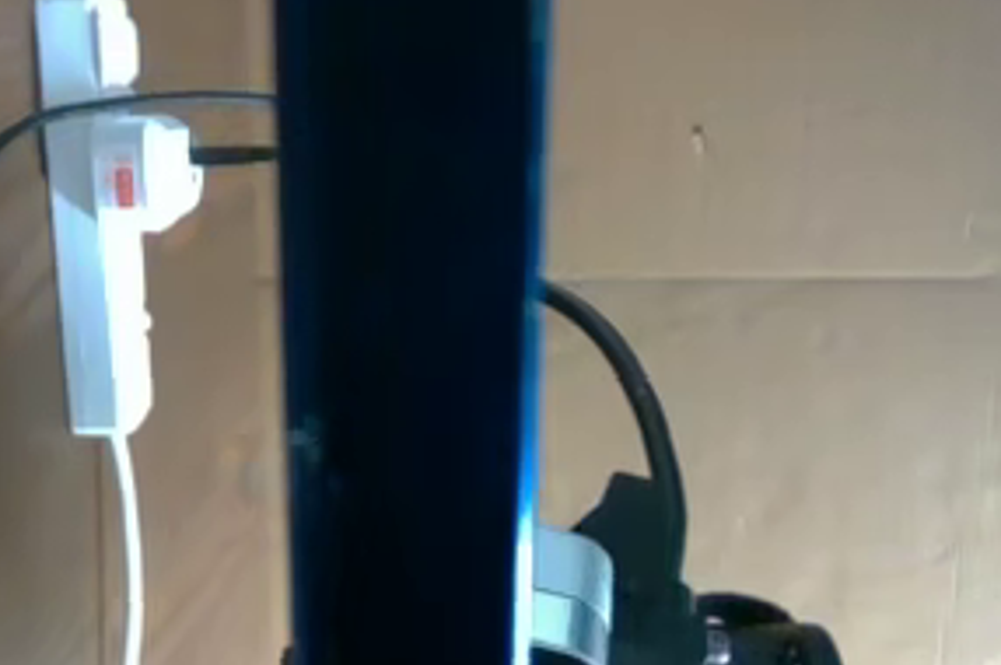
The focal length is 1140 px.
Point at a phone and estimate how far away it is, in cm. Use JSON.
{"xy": [414, 232], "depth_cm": 5.2}
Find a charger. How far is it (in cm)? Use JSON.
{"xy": [145, 173], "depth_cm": 49.0}
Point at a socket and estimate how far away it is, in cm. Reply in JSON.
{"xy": [99, 264], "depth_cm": 51.8}
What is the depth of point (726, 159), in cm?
87.9
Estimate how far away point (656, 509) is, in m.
0.196
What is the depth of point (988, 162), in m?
0.857
